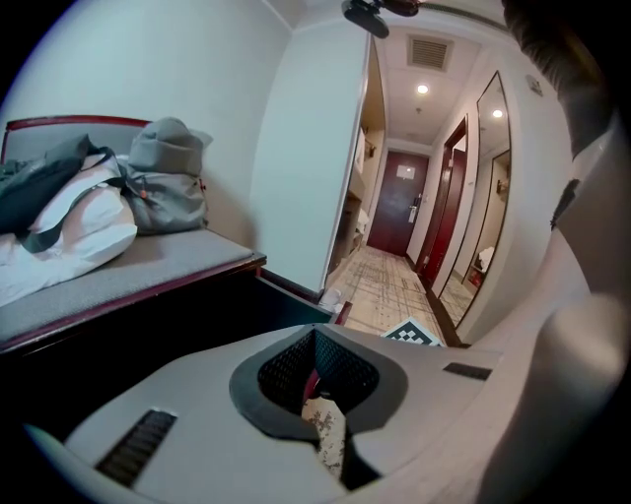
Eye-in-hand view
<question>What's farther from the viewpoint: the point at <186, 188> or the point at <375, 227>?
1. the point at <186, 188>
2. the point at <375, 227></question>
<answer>2</answer>
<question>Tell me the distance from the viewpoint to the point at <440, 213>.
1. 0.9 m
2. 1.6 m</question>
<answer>2</answer>
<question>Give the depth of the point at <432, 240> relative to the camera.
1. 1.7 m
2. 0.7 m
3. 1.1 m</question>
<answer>1</answer>
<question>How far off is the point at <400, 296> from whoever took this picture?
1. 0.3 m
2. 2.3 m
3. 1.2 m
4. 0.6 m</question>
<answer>3</answer>
